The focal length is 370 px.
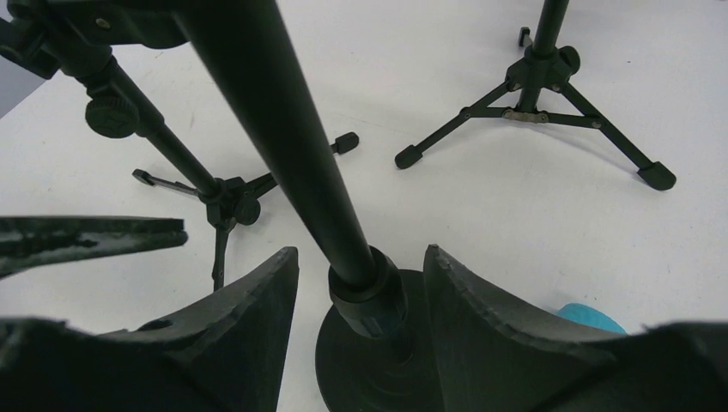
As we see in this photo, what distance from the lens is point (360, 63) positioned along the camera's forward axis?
390mm

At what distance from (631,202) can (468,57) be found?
200 millimetres

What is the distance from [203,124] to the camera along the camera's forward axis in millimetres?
382

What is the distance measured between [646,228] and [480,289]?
22.8 centimetres

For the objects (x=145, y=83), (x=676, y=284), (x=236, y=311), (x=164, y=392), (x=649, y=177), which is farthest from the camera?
(x=145, y=83)

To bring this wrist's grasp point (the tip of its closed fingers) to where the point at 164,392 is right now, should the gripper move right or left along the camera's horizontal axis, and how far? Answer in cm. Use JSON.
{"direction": "left", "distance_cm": 2.9}

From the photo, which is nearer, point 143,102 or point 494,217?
point 143,102

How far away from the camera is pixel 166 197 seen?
34.0 cm

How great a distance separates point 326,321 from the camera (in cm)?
24.9

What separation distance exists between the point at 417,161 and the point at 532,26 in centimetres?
20.2

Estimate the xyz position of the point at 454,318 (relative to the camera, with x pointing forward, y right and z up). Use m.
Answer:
(0.102, 0.025, -0.030)

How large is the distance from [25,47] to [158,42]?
5.1 cm

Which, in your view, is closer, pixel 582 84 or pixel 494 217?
pixel 494 217

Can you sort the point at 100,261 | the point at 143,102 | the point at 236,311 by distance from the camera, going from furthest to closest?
the point at 100,261
the point at 143,102
the point at 236,311

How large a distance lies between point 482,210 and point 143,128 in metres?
0.230

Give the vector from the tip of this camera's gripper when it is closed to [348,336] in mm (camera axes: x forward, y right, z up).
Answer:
(88, -9, -64)

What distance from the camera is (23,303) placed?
12.07 inches

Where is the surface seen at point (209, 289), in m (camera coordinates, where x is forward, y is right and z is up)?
(0.286, -0.120, -0.062)

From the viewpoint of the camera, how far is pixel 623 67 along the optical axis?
0.328 meters

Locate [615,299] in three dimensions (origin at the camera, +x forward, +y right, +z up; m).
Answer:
(0.235, 0.160, -0.057)

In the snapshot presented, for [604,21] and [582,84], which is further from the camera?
[604,21]

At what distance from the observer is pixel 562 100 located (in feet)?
1.052

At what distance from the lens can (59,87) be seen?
0.462m

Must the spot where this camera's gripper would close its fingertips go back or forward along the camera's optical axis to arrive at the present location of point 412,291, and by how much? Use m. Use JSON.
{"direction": "forward", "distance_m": 0.100}

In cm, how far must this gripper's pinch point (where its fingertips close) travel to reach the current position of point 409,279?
11.7

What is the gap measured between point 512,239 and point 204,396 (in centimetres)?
24.4

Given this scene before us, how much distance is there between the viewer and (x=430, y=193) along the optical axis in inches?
11.65
